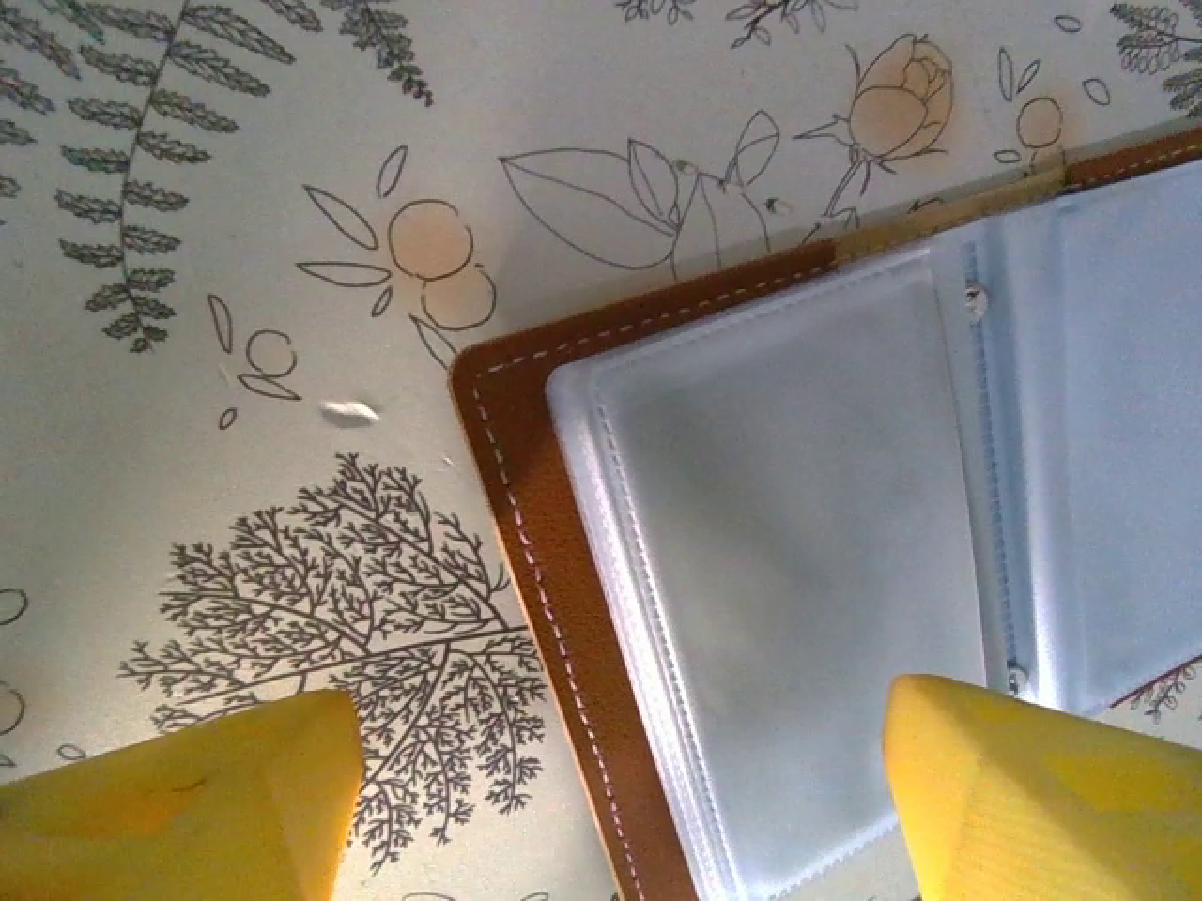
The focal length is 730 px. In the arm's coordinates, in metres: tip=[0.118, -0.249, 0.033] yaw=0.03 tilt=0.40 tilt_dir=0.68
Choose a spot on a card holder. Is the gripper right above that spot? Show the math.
Card holder: pixel (789, 565)
Going straight down, the gripper lands at: (593, 673)
Error right in the image ≈ 0.028 m
Error up in the image ≈ 0.015 m
Image right, in the arm's axes = (cos(yaw), sin(yaw)) = (cos(0.03), sin(0.03)) = (1.000, 0.030)
Image up, in the arm's axes = (-sin(yaw), cos(yaw)) = (-0.030, 1.000)
Move = error right * image right + error up * image up = 0.028 * (1.000, 0.030) + 0.015 * (-0.030, 1.000) = (0.028, 0.016) m
New position = tip + move = (0.118, -0.249) + (0.028, 0.016) = (0.146, -0.233) m
Length of the move = sqrt(0.028^2 + 0.016^2) = 0.032 m
Lined up (within 0.02 m)? 0.032 >= 0.02, so no
